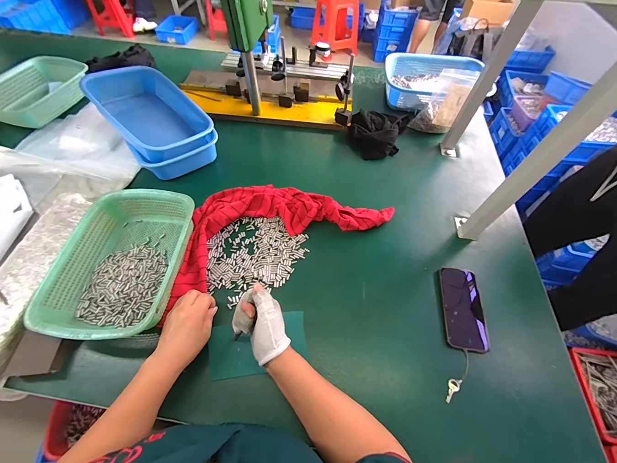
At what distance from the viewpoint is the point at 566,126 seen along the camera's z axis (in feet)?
1.219

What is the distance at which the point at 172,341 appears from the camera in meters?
0.417

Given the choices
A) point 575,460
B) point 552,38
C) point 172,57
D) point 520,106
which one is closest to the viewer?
point 575,460

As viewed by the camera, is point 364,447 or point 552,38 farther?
point 552,38

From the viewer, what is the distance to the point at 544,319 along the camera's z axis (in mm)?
527

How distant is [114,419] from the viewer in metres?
0.364

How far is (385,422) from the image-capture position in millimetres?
417

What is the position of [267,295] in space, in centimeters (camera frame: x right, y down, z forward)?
(-6.2, 9.7, 39.4)

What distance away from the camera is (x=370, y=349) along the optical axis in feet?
1.585

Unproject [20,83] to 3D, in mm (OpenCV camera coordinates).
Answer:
(-907, -466, 823)

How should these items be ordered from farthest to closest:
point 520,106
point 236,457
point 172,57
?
point 520,106, point 172,57, point 236,457

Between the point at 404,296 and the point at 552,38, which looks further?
the point at 552,38

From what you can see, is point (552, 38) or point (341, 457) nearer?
point (341, 457)

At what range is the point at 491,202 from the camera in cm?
52.3

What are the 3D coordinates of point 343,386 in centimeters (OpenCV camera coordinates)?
(5.9, 26.3, 44.3)

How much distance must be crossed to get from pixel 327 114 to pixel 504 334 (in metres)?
0.745

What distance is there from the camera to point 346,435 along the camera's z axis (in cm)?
35.2

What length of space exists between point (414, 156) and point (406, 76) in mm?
393

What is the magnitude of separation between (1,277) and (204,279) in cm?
36.6

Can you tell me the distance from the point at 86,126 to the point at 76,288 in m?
0.521

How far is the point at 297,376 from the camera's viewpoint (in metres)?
0.390

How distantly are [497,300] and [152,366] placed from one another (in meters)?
0.664

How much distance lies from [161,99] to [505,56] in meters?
0.907
